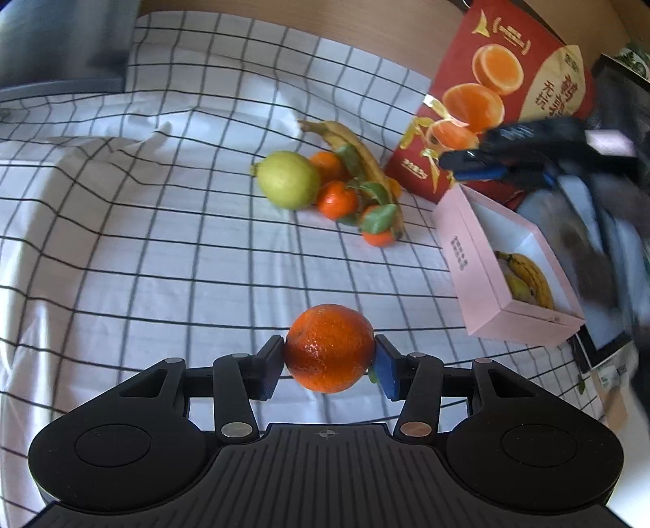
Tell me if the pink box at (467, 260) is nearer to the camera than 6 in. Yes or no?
No.

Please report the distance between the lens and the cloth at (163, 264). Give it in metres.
0.22 m.

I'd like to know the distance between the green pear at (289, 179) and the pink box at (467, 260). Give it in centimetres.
21 cm.

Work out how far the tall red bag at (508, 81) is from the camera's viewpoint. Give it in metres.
0.29 m.

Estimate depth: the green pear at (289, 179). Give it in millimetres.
278 mm.

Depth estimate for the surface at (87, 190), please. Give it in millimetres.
211 mm.

